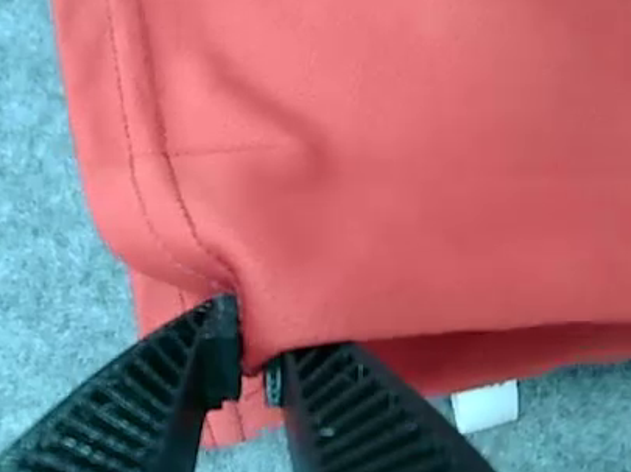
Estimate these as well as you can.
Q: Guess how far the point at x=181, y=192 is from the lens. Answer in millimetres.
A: Its depth is about 136 mm.
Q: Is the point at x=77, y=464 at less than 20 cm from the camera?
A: Yes.
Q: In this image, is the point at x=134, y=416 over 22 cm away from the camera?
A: No.
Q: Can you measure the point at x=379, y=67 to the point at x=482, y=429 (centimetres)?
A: That's roughly 8.4 cm.
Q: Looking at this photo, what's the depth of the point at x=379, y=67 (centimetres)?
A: Estimated at 14.6 cm.
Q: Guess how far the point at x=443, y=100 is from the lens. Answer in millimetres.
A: The camera is 147 mm from the point at x=443, y=100.
